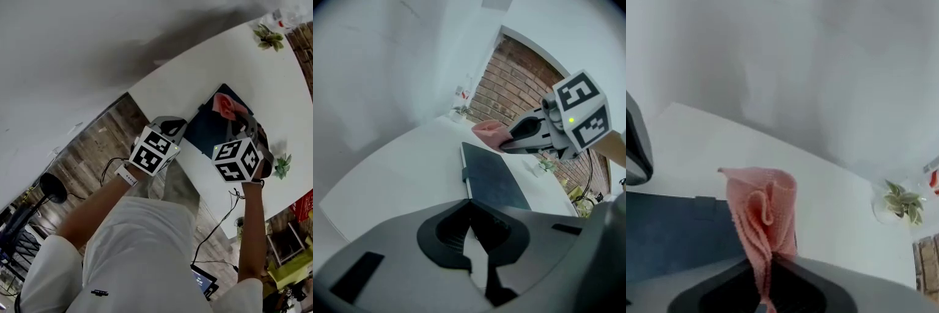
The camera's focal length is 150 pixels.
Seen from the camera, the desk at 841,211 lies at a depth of 0.238 m.
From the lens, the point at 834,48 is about 0.256 m away.
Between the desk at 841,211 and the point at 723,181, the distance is 0.195 m.
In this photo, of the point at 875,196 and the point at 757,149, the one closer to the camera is the point at 757,149.
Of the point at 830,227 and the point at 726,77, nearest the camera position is the point at 830,227.
